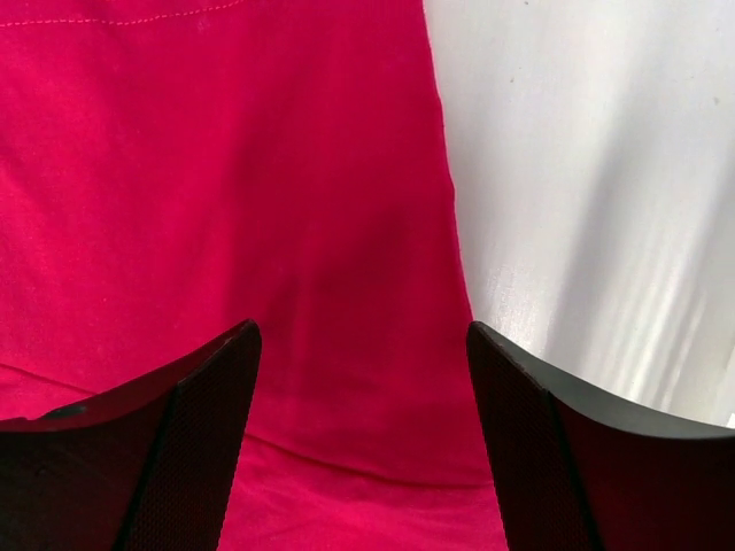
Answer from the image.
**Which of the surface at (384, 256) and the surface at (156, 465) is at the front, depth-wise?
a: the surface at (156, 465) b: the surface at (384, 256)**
a

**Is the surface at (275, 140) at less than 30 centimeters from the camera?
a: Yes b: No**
a

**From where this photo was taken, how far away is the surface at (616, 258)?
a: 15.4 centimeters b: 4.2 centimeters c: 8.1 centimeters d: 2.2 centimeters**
a

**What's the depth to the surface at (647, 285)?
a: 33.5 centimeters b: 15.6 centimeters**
b

